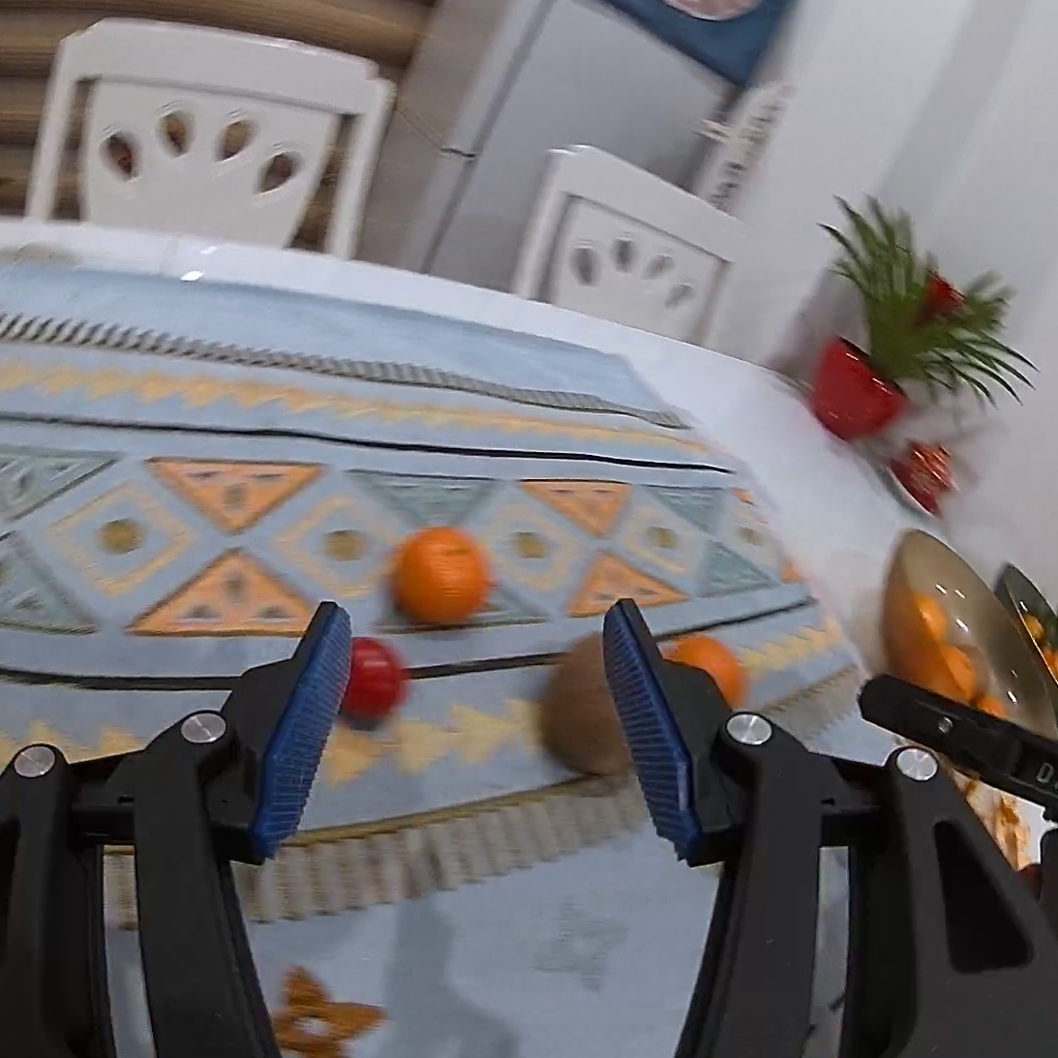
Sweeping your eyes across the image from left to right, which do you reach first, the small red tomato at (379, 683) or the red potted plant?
the small red tomato
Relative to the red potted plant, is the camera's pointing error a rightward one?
no
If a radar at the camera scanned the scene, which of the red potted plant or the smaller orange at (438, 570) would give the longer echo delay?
the red potted plant
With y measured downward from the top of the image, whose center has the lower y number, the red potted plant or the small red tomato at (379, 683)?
the red potted plant
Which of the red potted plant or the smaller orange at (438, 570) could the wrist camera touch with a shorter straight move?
the smaller orange
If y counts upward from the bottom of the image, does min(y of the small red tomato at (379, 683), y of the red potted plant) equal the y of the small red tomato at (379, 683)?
yes
